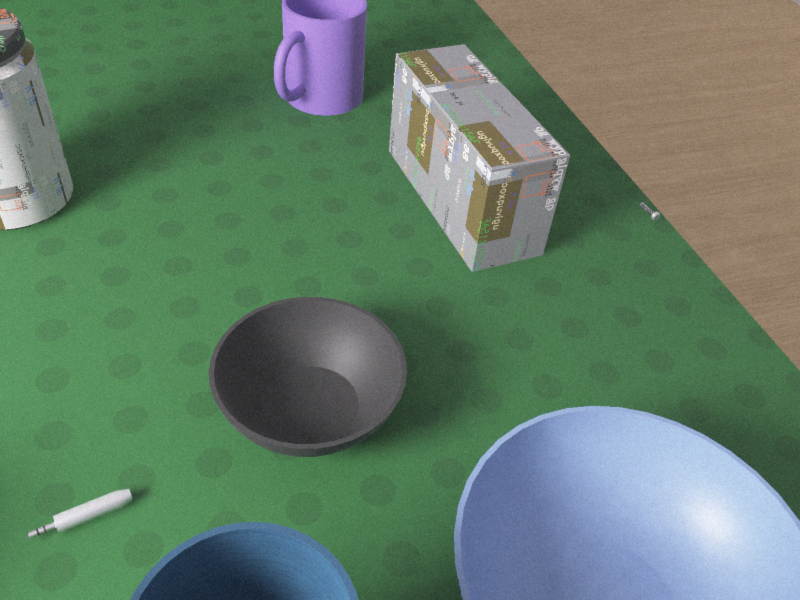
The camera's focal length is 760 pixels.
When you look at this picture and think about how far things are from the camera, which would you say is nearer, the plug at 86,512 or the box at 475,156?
the plug
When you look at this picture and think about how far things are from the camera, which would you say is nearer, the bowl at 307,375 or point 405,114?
the bowl at 307,375
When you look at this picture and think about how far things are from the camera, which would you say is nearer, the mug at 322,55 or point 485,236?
point 485,236
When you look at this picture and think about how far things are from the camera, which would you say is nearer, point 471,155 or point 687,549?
point 687,549
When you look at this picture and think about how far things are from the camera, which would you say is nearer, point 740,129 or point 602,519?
point 602,519
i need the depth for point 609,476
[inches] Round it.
17 inches
